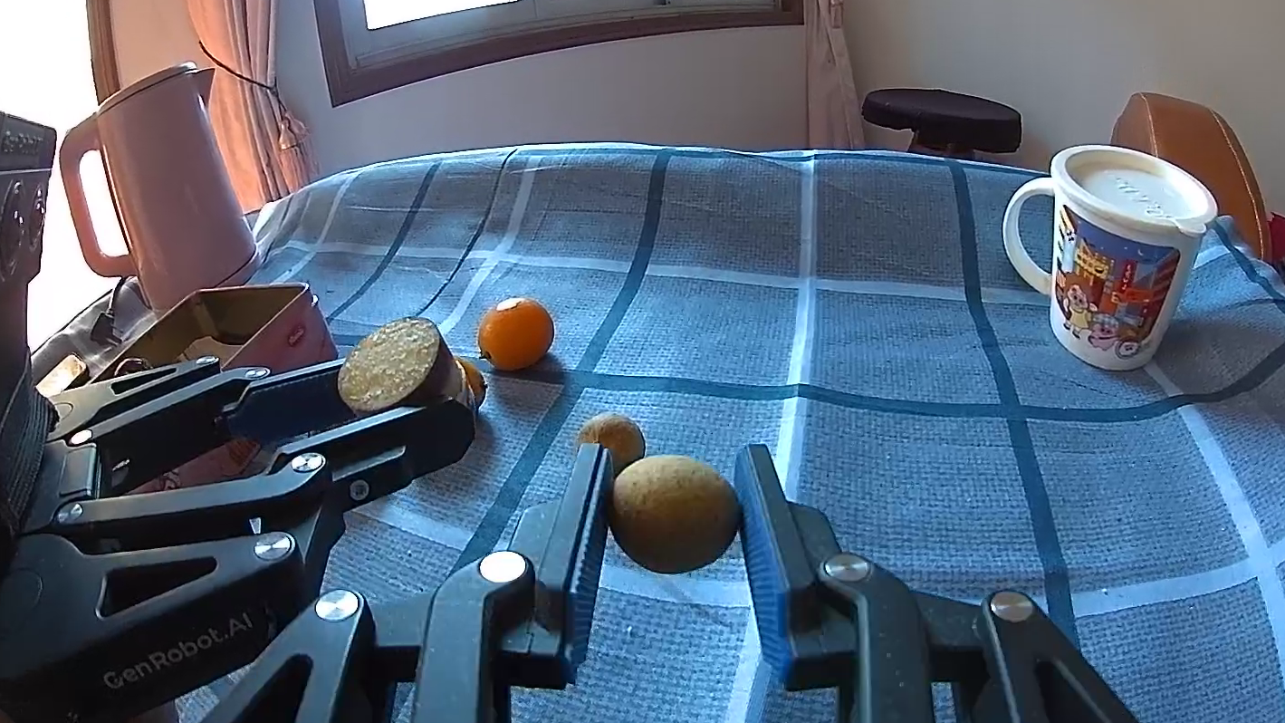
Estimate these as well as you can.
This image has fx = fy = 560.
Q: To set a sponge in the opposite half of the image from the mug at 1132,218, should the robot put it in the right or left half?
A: left
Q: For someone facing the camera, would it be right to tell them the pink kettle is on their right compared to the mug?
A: yes
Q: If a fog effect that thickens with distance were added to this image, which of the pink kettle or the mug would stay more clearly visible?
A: the mug
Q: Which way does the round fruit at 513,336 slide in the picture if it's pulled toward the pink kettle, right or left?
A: left
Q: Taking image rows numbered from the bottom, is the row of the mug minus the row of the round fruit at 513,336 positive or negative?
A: positive
